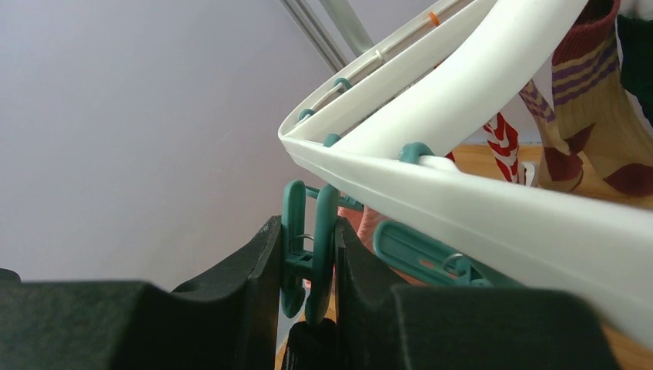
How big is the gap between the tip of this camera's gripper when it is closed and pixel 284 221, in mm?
18

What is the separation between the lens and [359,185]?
0.13 meters

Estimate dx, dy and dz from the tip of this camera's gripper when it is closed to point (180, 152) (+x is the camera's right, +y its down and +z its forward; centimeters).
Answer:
(-24.8, -7.4, 43.8)

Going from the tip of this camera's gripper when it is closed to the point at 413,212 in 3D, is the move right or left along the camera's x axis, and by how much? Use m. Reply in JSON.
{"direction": "right", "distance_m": 0.034}

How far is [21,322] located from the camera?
0.03 m

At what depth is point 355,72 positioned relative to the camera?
0.27 meters

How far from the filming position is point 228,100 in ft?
2.06

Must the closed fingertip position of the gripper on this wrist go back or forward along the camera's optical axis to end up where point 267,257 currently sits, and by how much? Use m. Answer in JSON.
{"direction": "back", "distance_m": 0.051}

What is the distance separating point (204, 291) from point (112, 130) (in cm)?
56.4

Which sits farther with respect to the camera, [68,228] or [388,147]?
[68,228]

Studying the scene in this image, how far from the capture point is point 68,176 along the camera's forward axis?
49.9 cm

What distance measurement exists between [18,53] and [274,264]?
1.865ft

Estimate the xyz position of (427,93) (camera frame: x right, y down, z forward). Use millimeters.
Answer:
(41, -35, 130)

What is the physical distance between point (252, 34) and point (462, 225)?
2.149ft

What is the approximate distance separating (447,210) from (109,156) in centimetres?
57.9

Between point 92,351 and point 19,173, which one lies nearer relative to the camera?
point 92,351

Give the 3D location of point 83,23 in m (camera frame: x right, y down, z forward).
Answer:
(-0.359, -0.239, 0.491)

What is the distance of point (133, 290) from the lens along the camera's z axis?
0.123 feet

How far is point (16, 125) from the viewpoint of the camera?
0.46 metres

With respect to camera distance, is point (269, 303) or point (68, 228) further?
point (68, 228)

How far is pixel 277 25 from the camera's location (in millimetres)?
670

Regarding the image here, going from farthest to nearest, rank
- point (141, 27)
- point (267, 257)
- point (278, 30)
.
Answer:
point (278, 30) > point (141, 27) > point (267, 257)

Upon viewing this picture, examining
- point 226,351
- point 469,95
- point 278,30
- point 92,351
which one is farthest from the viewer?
point 278,30

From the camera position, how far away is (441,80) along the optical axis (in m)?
0.13

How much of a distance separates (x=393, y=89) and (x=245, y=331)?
0.15 meters

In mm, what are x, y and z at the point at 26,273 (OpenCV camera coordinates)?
(-435, 132, 480)
